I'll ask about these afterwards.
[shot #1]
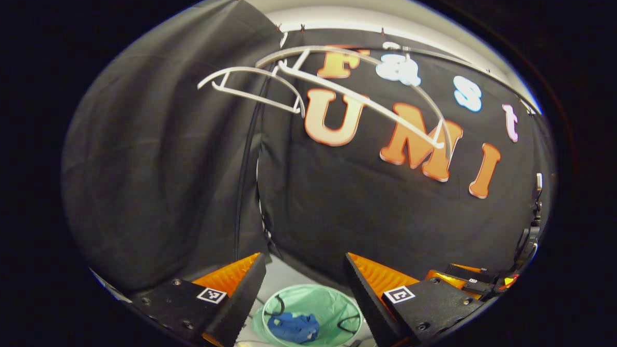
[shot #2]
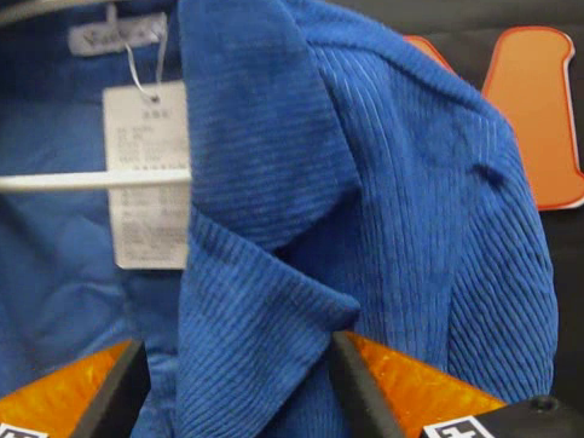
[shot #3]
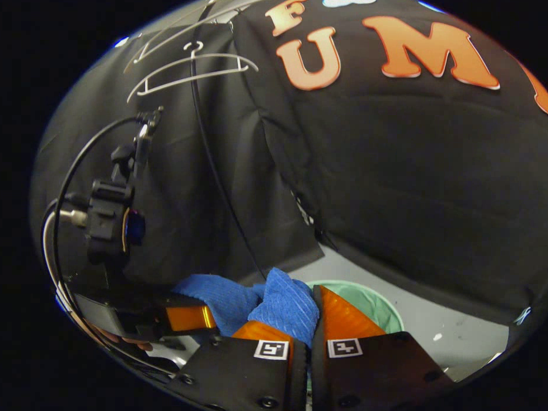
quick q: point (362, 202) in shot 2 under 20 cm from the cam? yes
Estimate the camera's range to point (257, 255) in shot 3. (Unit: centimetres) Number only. 95.4
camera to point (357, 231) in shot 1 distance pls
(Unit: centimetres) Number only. 76.7
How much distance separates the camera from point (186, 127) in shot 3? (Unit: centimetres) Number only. 71.3
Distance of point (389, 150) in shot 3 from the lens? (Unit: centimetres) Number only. 50.7
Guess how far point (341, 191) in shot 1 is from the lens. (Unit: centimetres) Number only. 80.0
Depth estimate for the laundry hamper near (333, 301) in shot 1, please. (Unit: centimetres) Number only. 50.9
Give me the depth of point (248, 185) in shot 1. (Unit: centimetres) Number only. 93.4
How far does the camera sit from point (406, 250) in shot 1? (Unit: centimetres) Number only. 64.0
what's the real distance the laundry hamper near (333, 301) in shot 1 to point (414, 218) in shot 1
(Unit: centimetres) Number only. 57.1
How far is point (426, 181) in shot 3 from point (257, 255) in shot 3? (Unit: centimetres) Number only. 85.6
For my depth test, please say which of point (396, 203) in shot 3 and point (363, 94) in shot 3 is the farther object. point (396, 203) in shot 3
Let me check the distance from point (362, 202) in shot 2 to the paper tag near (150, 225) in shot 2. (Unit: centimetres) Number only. 9.7
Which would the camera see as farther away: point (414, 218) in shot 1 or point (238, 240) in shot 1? point (414, 218) in shot 1
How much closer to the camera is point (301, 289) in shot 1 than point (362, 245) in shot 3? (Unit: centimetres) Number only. 32.5
